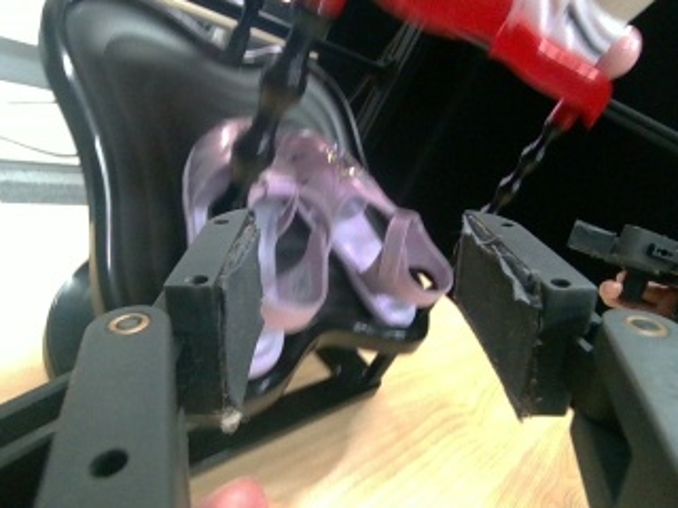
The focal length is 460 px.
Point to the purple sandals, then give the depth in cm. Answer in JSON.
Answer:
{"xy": [325, 231], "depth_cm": 32.6}

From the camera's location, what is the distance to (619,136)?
3.735ft

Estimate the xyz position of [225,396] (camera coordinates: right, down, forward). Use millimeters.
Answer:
(-21, 26, 84)

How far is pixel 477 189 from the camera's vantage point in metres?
1.378

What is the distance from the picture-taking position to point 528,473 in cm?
46.6

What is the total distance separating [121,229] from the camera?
0.821 feet

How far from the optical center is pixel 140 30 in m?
0.321

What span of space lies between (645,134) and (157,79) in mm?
1180

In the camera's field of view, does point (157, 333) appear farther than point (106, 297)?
No

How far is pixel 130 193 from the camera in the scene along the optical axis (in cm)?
26.4

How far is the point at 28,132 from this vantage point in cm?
171.3

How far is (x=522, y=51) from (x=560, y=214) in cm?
110.2

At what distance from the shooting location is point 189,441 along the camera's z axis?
1.006 ft

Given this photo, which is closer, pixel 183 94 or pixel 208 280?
pixel 208 280

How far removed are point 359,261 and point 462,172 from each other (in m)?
1.128

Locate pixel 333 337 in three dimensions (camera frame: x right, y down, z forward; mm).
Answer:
(-4, 59, 323)

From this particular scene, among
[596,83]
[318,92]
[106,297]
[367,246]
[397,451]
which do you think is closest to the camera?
[106,297]

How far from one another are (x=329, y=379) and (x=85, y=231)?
27.9 cm
